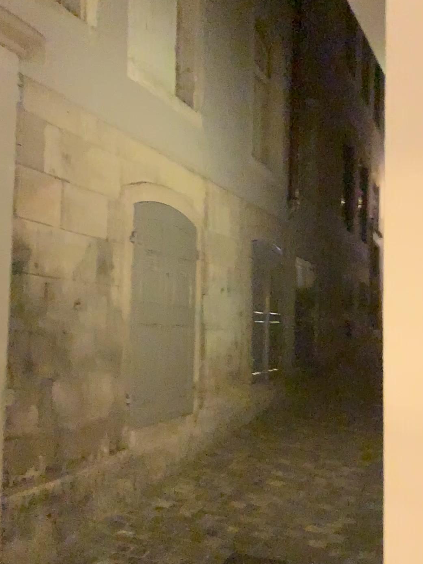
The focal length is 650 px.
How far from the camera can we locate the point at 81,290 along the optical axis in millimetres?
4133

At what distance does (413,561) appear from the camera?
219 centimetres

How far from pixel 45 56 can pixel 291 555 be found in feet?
10.7

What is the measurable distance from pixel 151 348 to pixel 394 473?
296cm

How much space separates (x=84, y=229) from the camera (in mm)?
4166

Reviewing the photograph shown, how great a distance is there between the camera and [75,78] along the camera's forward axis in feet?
13.5

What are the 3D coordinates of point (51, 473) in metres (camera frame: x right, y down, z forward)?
(-0.94, 1.12, 3.82)

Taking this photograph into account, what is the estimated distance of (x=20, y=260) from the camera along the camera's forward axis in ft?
11.6

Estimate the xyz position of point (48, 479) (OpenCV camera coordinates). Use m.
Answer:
(-0.95, 1.15, 3.78)

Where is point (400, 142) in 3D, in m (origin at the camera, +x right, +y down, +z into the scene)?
(0.69, -0.51, 2.34)

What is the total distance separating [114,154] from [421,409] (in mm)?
2997

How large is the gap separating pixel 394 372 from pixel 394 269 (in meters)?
0.37

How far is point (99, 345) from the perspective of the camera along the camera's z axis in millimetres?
4325

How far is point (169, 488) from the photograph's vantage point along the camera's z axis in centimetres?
497

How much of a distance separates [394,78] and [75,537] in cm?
321

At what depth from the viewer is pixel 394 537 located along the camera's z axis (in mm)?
2221

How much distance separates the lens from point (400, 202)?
2.33m
